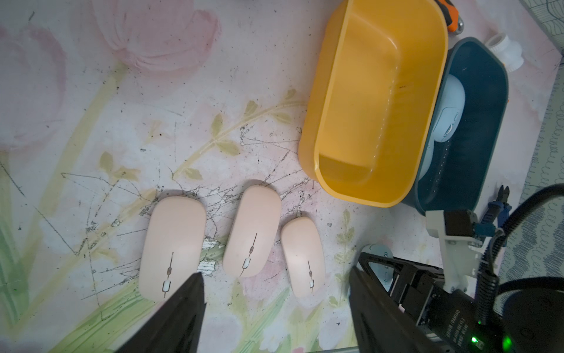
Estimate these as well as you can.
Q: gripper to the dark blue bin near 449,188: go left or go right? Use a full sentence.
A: The dark blue bin near 449,188 lies to the gripper's right.
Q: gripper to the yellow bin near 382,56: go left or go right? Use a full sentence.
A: The yellow bin near 382,56 lies to the gripper's right.
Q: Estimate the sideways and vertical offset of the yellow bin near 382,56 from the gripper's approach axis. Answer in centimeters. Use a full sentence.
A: To line the gripper up with the yellow bin near 382,56 in its own frame, it should move 15.7 centimeters to the right and 9.9 centimeters up.
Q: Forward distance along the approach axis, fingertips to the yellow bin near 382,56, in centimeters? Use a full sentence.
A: The fingertips would draw even with the yellow bin near 382,56 after a forward move of 27.5 centimeters.
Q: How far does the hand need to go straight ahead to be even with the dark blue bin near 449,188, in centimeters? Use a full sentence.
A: Moving straight along its axis, the tool tip reaches the level of the dark blue bin near 449,188 after 24.7 centimeters.
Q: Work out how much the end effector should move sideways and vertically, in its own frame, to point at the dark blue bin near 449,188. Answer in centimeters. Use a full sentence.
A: To line the gripper up with the dark blue bin near 449,188 in its own frame, it should move 31.3 centimeters to the right and 9.9 centimeters down.
